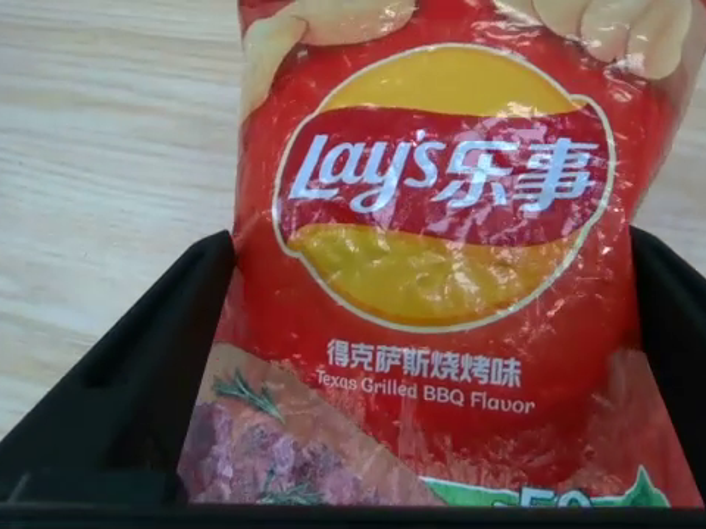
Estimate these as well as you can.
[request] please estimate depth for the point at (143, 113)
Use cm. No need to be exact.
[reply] 23
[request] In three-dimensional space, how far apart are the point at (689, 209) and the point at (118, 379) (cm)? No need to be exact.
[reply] 19
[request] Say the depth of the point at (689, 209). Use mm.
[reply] 170
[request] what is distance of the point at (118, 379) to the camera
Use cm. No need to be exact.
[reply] 8
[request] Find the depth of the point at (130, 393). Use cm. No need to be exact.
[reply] 8
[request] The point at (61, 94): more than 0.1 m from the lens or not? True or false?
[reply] True.
